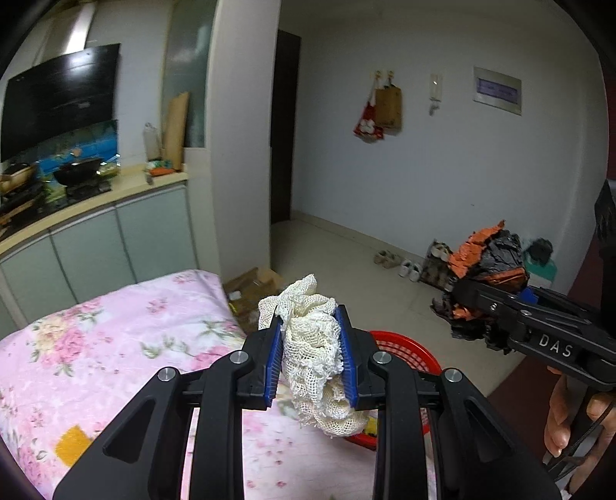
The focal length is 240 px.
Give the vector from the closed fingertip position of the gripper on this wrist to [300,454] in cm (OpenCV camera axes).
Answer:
(-0.7, 17.8, 5.6)

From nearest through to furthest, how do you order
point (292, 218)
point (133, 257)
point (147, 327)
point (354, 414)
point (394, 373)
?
point (394, 373)
point (354, 414)
point (147, 327)
point (133, 257)
point (292, 218)

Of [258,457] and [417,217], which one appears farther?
[417,217]

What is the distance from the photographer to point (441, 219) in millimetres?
1614

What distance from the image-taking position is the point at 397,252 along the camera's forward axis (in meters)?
1.941

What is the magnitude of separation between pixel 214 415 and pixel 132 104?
67.16 inches

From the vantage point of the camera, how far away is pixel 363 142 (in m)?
1.783

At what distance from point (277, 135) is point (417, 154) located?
4.151ft

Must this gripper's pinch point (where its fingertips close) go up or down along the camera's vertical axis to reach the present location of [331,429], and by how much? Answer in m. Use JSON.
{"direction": "down", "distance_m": 0.049}

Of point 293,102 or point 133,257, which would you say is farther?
point 293,102

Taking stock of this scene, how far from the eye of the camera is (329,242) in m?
2.120

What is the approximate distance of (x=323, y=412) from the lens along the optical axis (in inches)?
3.63

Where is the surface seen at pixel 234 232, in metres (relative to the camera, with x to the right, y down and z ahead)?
(-0.335, -0.109, 1.055)

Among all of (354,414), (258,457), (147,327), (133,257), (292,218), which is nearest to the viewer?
(354,414)

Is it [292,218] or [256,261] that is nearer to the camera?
[256,261]

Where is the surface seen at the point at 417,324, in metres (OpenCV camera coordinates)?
(0.661, 0.414, 1.272)

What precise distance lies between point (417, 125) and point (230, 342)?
1.831m

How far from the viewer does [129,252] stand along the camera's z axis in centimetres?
89.9

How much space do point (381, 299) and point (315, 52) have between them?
2235 mm

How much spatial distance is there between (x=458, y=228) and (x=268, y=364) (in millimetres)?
1885

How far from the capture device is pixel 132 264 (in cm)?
93.1

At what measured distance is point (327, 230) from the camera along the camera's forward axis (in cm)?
236.1

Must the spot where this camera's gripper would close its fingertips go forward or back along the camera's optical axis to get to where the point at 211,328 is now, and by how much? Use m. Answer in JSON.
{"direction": "forward", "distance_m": 0.209}

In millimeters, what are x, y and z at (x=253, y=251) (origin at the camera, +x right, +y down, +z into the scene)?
(-275, -23, 1198)

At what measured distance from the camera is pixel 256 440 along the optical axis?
0.653ft

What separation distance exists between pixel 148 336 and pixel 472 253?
0.423 metres

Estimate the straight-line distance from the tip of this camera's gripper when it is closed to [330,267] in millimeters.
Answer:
1655
